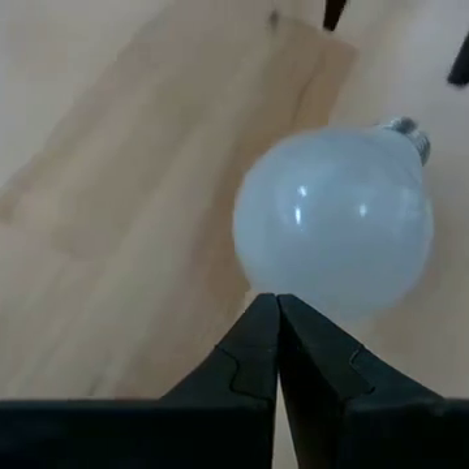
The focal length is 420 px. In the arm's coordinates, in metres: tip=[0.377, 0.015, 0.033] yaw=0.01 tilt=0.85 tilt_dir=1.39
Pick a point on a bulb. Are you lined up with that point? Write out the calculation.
Bulb: pixel (334, 223)
Going straight down, the gripper lands at: (248, 342)
Offset right in the image ~ 0.014 m
Offset up in the image ~ 0.022 m
Image right, in the arm's axes = (cos(yaw), sin(yaw)) = (cos(0.01), sin(0.01)) = (1.000, 0.010)
Image up, in the arm's axes = (-sin(yaw), cos(yaw)) = (-0.010, 1.000)
Move = offset right * image right + offset up * image up = 0.014 * (1.000, 0.010) + 0.022 * (-0.010, 1.000) = (0.014, 0.022) m
Goal = tip + move = (0.377, 0.015) + (0.014, 0.022) = (0.391, 0.037) m
Distance to move = sqrt(0.014**2 + 0.022**2) = 0.026 m
Lined up (within 0.02 m)? 0.026 >= 0.02, so no
